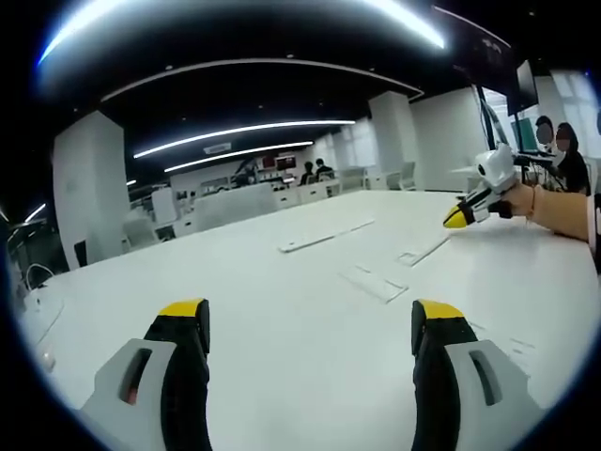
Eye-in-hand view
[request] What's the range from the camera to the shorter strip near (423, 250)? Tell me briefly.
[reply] Depth: 0.352 m.
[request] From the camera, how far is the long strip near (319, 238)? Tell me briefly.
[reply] 0.597 m or so.
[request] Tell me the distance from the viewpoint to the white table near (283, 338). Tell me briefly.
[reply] Estimated at 0.203 m.
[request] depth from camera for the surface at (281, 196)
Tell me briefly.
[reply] It's about 3.525 m away.
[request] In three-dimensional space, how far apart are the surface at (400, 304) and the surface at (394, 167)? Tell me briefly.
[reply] It's about 4.287 m.
